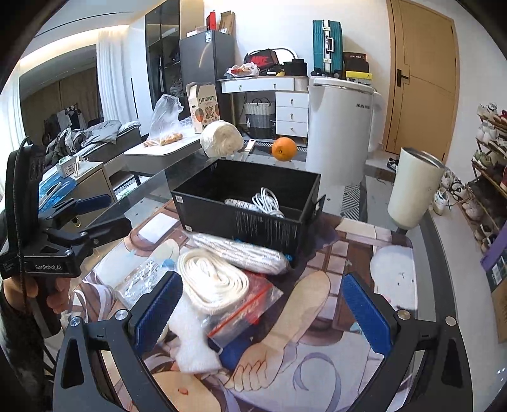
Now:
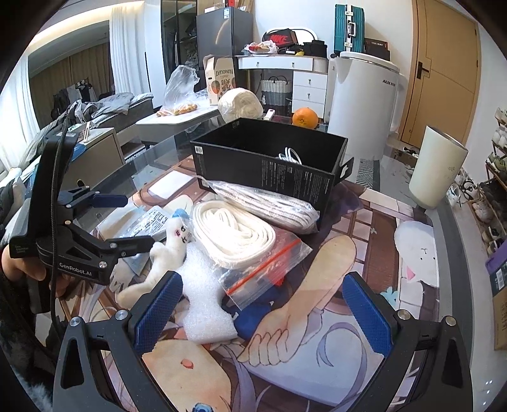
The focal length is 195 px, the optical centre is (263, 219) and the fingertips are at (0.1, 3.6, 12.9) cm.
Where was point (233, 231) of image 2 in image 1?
[212, 281]
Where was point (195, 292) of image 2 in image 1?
[184, 333]
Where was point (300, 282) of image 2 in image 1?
[276, 318]
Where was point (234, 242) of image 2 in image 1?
[213, 291]
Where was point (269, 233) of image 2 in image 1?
[243, 281]
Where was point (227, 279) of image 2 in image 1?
[208, 324]
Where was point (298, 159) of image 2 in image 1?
[274, 197]
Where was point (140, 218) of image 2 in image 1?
[138, 267]
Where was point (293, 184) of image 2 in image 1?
[265, 232]
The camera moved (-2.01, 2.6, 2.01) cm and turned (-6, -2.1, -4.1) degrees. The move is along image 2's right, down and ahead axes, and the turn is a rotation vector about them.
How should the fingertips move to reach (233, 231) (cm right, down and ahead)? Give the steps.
Same point in image 1: (212, 281)
Lens distortion: too large to triangulate
Depth: about 15.9 cm
Right of the camera = (x - centre x) * depth / focal length = (233 - 263) * 15.9 / 195 = -2.4 cm
Down from the camera = (y - centre y) * depth / focal length = (231 - 219) * 15.9 / 195 = 1.0 cm
From the fingertips = (right, down, depth) - fingertips = (-2.4, 1.0, 15.9) - (0.1, 3.6, 12.9) = (-2.5, -2.6, 3.0) cm
Between the fingers? no
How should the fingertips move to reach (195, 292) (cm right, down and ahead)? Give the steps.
Same point in image 1: (184, 333)
Lens distortion: too large to triangulate
Depth: about 13.8 cm
Right of the camera: about -5.3 cm
Down from the camera: about 5.6 cm
From the fingertips = (right, down, depth) - fingertips = (-5.3, 5.6, 13.8) - (0.1, 3.6, 12.9) = (-5.4, 2.0, 0.9) cm
Between the fingers? no
